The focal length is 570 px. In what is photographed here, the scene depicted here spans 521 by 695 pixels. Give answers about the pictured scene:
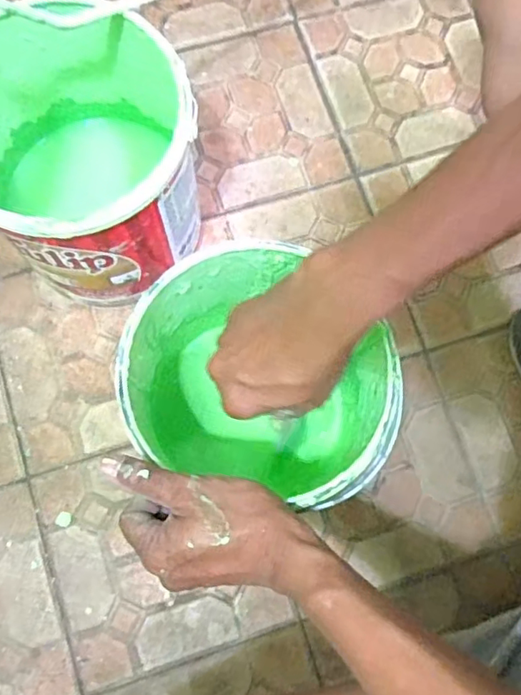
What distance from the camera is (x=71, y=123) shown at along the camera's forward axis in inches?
21.46

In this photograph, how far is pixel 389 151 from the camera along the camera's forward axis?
618 mm

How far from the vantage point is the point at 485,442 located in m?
0.547

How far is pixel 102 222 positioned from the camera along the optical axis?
40.3 cm

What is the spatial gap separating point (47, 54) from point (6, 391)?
0.295m

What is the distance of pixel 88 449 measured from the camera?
53.1cm

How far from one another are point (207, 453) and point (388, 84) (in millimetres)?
447

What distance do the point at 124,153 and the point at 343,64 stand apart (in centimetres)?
26.9

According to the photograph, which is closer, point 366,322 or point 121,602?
point 366,322

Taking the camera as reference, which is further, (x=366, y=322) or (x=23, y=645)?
(x=23, y=645)

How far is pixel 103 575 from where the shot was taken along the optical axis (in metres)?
0.505

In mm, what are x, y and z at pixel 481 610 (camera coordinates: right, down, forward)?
(198, 236, 499)

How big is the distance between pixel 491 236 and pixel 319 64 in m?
0.455

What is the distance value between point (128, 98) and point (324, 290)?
338 mm

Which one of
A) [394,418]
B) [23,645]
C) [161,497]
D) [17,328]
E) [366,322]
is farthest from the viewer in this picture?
[17,328]

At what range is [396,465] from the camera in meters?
0.538

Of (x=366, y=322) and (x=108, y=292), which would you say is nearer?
(x=366, y=322)

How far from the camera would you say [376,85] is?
0.634 m

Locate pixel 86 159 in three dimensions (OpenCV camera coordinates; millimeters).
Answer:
(-163, -175, 541)

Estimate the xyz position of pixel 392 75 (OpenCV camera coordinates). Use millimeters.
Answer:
(146, -299, 643)

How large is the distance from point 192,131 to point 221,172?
197mm

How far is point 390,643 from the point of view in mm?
252

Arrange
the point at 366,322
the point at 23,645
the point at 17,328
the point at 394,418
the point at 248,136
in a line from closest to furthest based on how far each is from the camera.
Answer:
the point at 366,322
the point at 394,418
the point at 23,645
the point at 17,328
the point at 248,136
